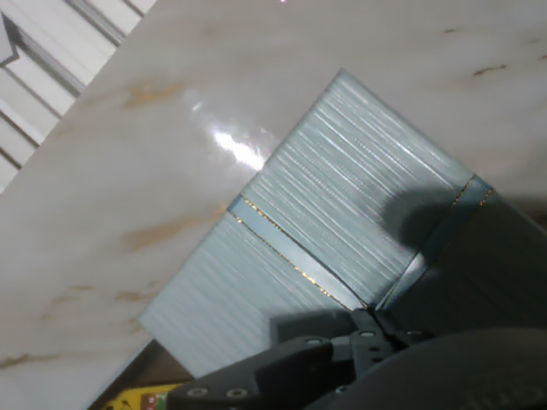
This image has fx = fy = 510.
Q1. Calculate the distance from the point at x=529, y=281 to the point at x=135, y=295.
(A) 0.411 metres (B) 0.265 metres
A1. (B)

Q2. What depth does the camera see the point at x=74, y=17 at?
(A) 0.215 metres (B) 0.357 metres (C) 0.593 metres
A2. (B)

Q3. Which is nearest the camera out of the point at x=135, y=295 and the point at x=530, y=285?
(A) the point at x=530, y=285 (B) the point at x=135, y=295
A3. (A)

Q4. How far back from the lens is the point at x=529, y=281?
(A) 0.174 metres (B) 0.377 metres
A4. (A)

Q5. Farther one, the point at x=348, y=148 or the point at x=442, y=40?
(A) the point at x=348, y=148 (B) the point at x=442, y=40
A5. (B)

